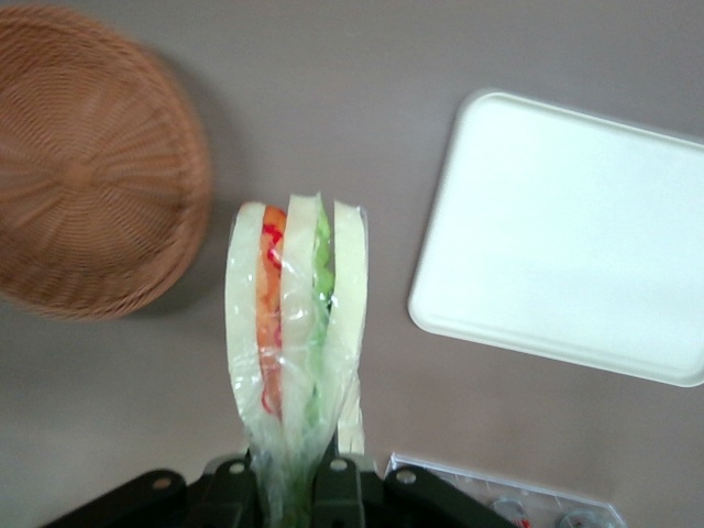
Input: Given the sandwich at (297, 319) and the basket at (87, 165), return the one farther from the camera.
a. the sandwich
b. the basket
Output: b
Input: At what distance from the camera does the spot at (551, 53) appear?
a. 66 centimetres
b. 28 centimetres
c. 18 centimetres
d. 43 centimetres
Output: d
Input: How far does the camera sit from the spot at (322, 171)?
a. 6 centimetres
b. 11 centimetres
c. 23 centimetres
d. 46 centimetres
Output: d
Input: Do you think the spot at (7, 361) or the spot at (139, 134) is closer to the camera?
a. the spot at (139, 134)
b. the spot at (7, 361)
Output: a
